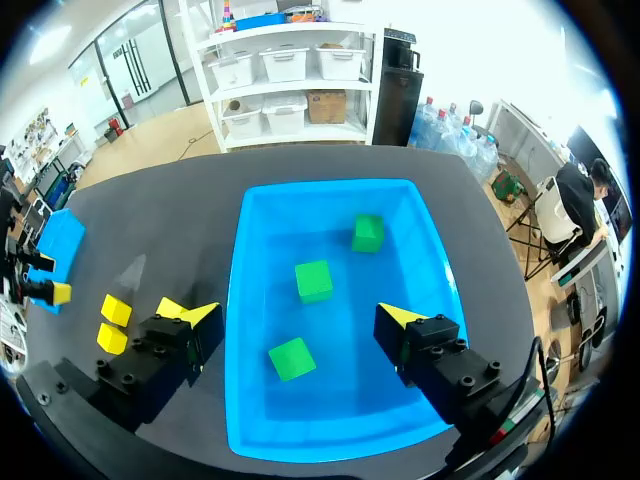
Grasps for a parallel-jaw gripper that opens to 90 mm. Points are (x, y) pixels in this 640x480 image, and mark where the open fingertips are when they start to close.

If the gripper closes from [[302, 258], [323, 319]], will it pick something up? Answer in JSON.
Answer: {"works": true}

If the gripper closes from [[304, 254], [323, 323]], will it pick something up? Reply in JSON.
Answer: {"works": true}

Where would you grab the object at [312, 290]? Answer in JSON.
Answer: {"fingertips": [[288, 291], [340, 281]]}

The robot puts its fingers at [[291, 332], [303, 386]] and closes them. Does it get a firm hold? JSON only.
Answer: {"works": true}

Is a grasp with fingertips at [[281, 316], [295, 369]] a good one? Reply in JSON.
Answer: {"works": false, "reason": "finger_hits_object"}

